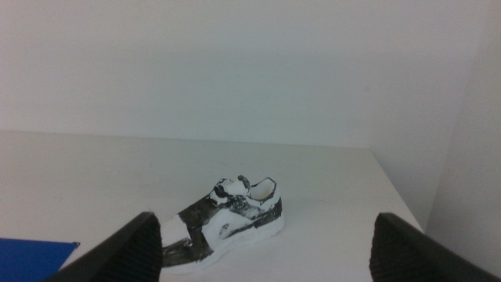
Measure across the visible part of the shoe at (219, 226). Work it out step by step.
Real span: about 6.6 cm
Edge pixels: (205, 196), (231, 250)
Apparent span = sqrt((231 - 205)^2 + (250 - 196)^2) = 60 px
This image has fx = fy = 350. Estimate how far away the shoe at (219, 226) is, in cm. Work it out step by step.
Depth = focal length * real span / apparent span = 350 * 6.6 / 60 = 38.5 cm
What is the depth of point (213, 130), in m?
0.665
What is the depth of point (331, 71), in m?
0.615
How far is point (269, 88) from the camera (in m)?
0.630
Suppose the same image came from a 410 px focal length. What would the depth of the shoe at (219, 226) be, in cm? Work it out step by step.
Depth = focal length * real span / apparent span = 410 * 6.6 / 60 = 45.1 cm
